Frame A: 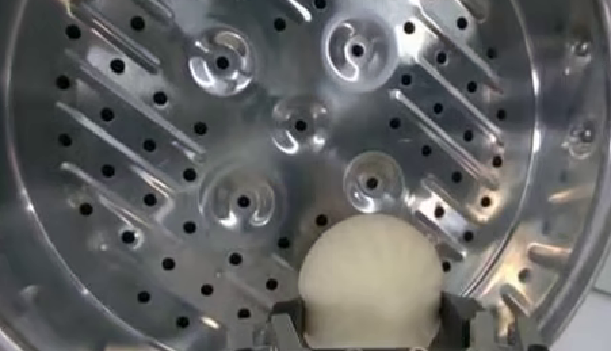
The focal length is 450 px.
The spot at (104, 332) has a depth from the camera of 233 mm.
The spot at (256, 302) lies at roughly 254 mm from the camera.
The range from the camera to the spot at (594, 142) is 203 mm.
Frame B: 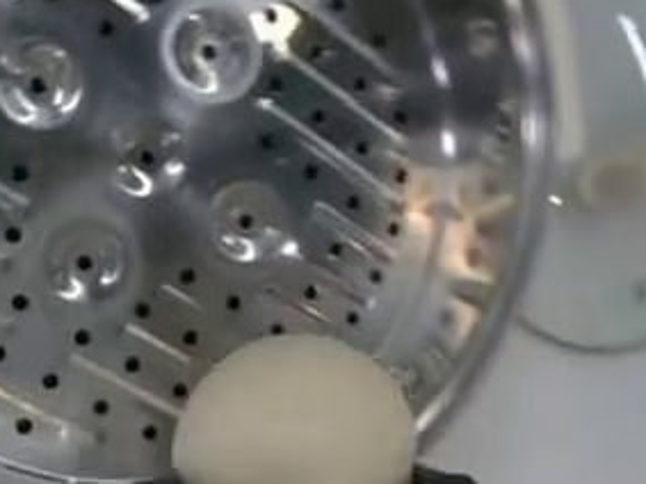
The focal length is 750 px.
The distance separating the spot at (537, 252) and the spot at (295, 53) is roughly 134 mm.
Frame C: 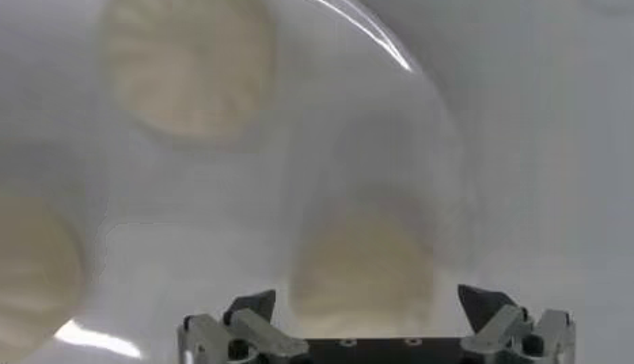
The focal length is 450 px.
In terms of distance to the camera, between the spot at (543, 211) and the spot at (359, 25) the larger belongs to the spot at (543, 211).
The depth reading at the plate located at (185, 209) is 237 mm.
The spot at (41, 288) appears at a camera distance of 224 mm.
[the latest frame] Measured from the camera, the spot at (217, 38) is 232 mm away.
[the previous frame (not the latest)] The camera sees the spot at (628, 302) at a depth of 589 mm.
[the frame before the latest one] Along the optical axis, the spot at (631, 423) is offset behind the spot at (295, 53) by 265 mm.
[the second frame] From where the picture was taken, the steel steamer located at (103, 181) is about 313 mm away.
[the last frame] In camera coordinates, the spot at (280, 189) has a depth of 244 mm.
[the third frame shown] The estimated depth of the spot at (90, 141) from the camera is 227 mm.
